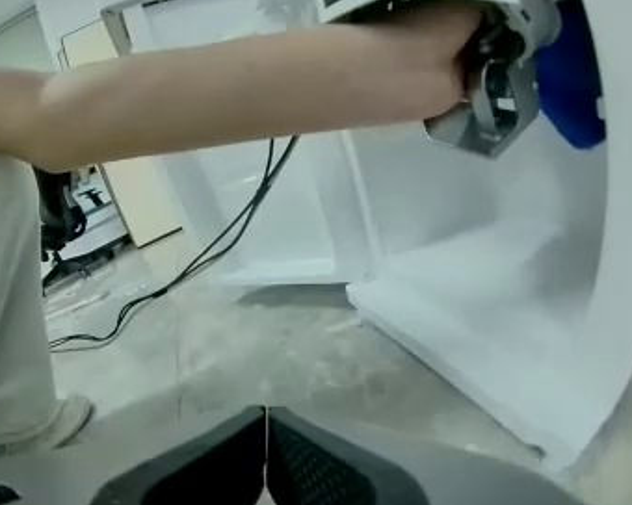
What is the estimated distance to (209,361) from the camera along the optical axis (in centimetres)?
37.8

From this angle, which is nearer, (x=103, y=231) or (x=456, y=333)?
(x=456, y=333)

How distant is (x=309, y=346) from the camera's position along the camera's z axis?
1.168 feet

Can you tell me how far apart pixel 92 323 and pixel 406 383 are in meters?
0.883

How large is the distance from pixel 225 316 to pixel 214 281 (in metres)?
0.074

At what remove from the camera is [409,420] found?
0.225m

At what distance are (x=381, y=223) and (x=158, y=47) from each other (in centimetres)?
72.6

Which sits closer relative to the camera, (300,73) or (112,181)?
(300,73)

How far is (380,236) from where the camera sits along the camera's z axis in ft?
1.122

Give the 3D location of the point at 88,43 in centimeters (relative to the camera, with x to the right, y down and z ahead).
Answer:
(-173.9, -178.6, 154.1)

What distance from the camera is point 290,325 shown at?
411mm

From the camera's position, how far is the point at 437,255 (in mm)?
331

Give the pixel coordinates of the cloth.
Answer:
(571, 84)

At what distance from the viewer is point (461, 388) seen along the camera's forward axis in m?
0.215

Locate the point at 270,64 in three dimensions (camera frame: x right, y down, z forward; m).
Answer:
(-0.022, -0.106, 0.141)

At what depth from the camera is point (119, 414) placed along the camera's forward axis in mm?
301

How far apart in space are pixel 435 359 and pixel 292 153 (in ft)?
0.959

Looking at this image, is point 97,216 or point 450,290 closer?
point 450,290
